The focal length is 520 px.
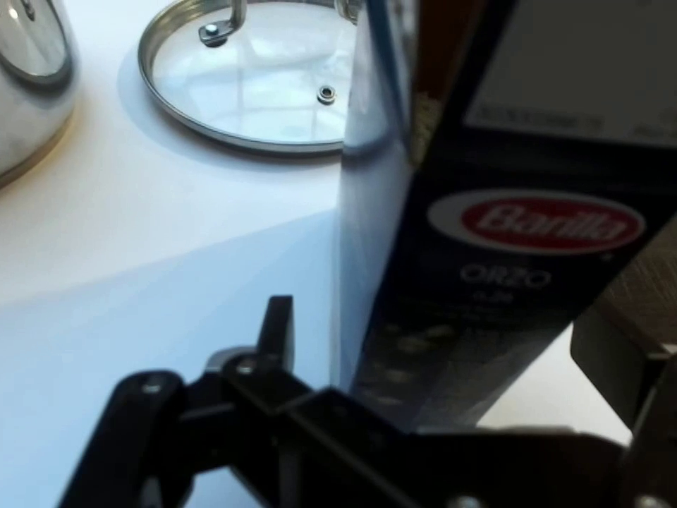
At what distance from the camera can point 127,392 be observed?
10.4cm

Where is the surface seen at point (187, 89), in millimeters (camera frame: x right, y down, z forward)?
(-83, -90, 282)

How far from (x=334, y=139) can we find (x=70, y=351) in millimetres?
157

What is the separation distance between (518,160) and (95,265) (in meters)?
0.192

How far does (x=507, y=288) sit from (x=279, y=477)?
0.184 feet

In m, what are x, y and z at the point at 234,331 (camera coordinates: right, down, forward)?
(-0.041, 0.030, 0.202)

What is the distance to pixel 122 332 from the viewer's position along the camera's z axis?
19.8cm

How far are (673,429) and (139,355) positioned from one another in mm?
168

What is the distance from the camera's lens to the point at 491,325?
4.22 inches

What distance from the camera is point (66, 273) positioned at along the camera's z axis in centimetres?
21.2

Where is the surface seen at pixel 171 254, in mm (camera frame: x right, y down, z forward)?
(-72, 0, 222)

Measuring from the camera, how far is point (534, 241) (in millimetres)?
86

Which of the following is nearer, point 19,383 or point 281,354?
point 281,354

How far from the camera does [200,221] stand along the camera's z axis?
0.235 meters

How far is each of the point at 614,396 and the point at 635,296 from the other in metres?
1.056

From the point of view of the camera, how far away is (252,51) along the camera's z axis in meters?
0.312

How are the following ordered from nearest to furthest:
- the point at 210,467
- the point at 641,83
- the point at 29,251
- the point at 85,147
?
the point at 641,83
the point at 210,467
the point at 29,251
the point at 85,147

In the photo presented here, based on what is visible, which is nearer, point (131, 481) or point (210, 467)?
point (131, 481)

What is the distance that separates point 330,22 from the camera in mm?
342

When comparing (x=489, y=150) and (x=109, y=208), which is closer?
(x=489, y=150)

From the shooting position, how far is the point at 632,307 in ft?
3.383

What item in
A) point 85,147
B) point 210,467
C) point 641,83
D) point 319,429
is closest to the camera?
point 641,83

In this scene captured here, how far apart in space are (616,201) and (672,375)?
5.3 centimetres
